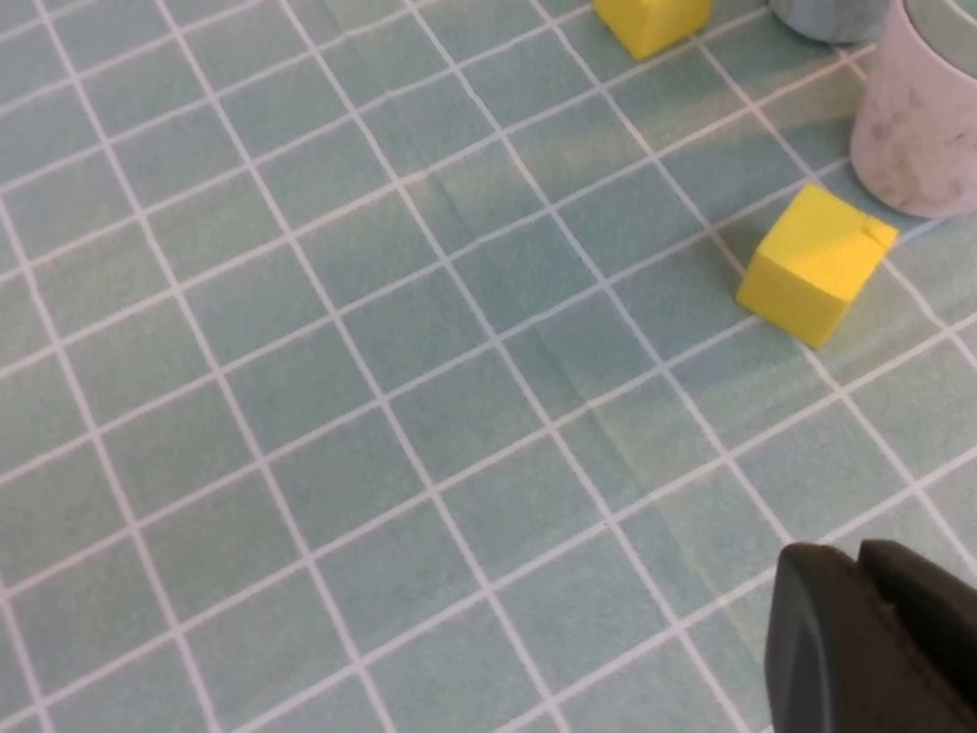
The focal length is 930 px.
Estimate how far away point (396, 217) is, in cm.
36.8
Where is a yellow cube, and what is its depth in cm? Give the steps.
Pixel: (812, 264)
Edges: (773, 323), (851, 206)
Span in the image = √((851 - 773)² + (323 - 206)²) = 141 px
True span ≈ 4.7 cm
Depth = focal length · true span / span in the image = 930 · 4.7 / 141 = 31.0 cm
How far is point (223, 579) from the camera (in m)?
0.310
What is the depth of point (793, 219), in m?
0.320
